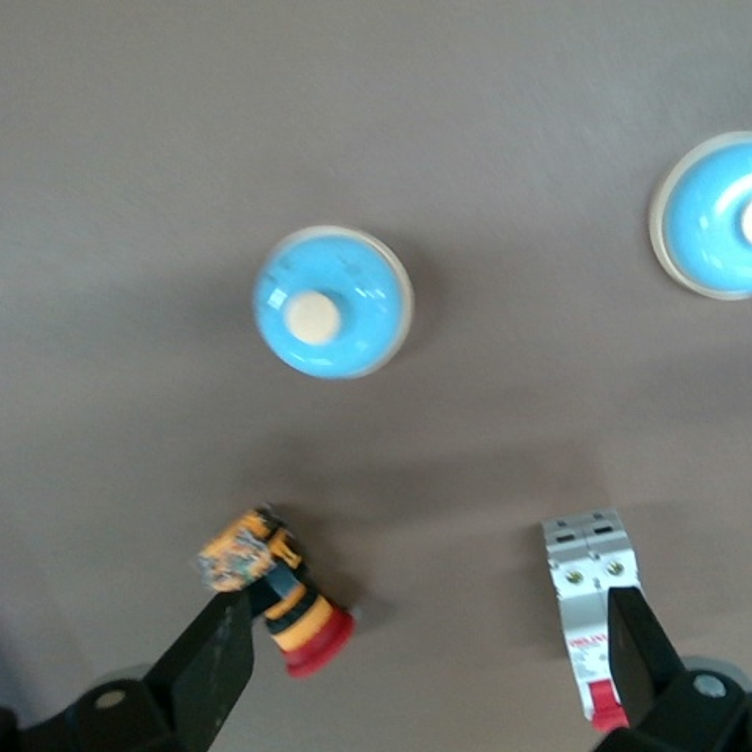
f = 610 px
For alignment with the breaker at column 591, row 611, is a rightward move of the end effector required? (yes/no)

Yes.

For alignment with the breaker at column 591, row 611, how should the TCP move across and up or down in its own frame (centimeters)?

6.2cm to the right, 4.5cm down.

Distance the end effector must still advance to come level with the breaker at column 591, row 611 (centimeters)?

7.7cm.

